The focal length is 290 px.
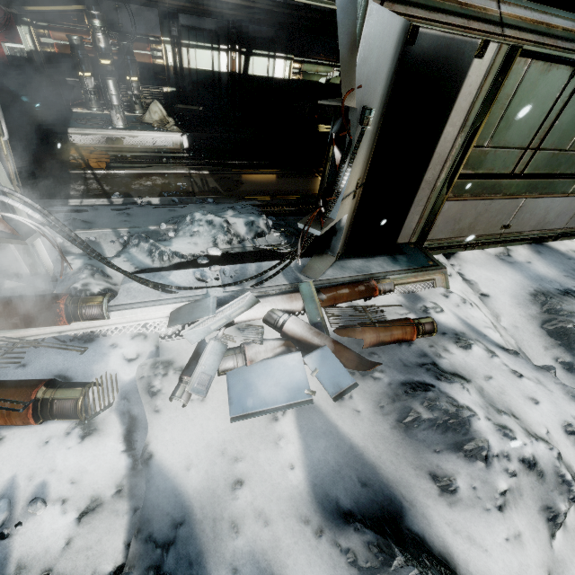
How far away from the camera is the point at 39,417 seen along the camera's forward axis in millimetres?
2320

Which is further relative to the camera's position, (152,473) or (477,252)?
(477,252)

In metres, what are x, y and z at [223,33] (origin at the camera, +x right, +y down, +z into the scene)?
(-1.94, -7.66, 8.68)

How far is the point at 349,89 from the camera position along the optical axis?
2.40 meters

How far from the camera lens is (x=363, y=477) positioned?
249cm

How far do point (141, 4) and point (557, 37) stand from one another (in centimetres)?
957

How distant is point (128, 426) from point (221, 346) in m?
1.05

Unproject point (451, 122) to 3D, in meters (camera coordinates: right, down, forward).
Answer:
(2.15, -2.16, 3.77)

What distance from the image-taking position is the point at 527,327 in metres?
4.40

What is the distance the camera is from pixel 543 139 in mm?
4258

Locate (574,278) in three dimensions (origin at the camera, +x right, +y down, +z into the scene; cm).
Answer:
(520, -17, 521)

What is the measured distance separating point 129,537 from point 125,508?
19cm

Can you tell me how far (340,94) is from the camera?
2760 millimetres

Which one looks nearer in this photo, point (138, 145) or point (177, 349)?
point (177, 349)

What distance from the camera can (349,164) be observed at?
2883 mm

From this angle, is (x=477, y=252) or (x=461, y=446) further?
(x=477, y=252)

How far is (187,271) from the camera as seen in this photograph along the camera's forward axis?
12.3ft

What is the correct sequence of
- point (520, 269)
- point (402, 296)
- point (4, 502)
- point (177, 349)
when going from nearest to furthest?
point (4, 502) → point (177, 349) → point (402, 296) → point (520, 269)

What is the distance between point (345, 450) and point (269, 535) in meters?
0.91

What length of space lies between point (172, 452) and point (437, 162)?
4.79 metres

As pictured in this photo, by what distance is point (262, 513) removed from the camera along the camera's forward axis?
2252 millimetres

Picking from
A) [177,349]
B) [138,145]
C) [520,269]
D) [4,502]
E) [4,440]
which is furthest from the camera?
[138,145]

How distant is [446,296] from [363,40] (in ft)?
11.4
